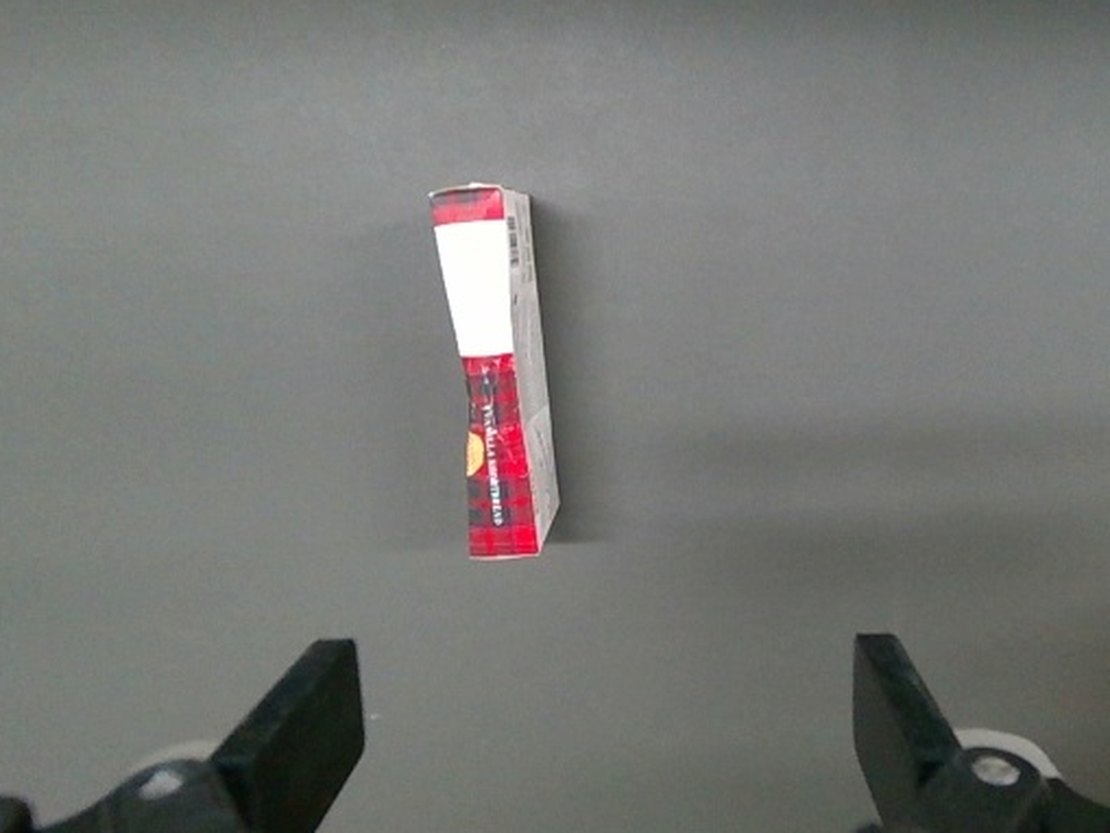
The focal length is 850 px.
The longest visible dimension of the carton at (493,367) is 0.213 m.
